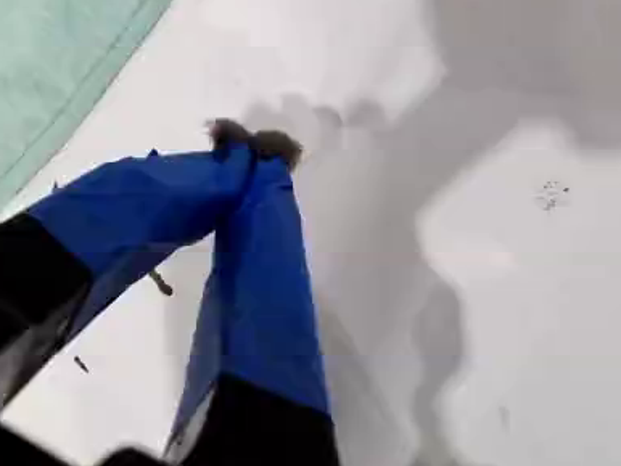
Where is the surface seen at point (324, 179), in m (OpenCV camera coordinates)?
(0.003, -0.012, 0.173)

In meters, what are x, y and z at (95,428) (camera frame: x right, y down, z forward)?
(-0.062, 0.057, 0.227)

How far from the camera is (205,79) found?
18.5cm

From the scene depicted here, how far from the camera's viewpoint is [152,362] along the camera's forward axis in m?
0.211

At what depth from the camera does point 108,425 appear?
8.83 inches

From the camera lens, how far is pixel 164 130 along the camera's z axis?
195mm

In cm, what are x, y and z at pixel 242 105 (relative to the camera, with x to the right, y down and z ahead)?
(-1.6, -3.0, 18.1)

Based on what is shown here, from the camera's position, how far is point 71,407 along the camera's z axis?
0.231 meters

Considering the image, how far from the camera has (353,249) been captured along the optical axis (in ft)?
0.565

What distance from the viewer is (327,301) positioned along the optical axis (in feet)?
0.581

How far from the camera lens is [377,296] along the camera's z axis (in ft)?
0.562

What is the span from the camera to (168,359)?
208 mm
